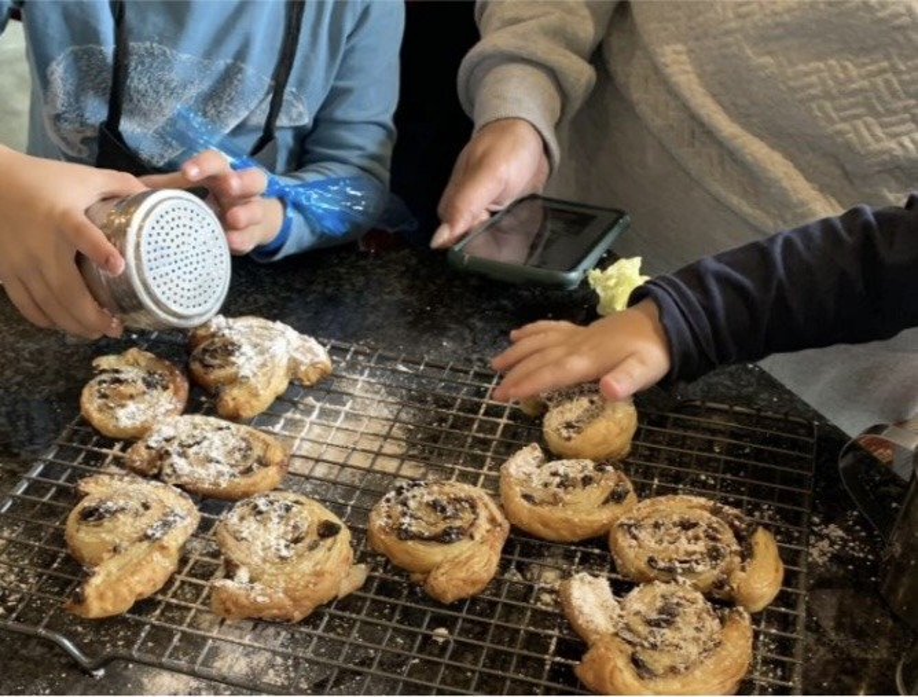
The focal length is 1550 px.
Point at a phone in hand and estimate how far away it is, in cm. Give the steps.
Position in the image: (540, 242)
Edge pixels: (448, 256), (627, 226)
Size in pixels = √((627 - 448)² + (256 - 226)²) = 181 px
Real size ≈ 12.8 cm
Distance = focal length × real size / size in pixels = 1550 × 12.8 / 181 = 109.6 cm
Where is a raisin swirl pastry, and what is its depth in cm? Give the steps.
Position in the image: (698, 549)
Edge pixels: (613, 525), (782, 572)
Size in pixels = √((782 - 613)² + (572 - 525)²) = 175 px
Real size ≈ 9.9 cm
Distance = focal length × real size / size in pixels = 1550 × 9.9 / 175 = 87.7 cm
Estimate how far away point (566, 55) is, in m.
1.165
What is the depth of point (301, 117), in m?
1.201
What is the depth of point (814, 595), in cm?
87.2
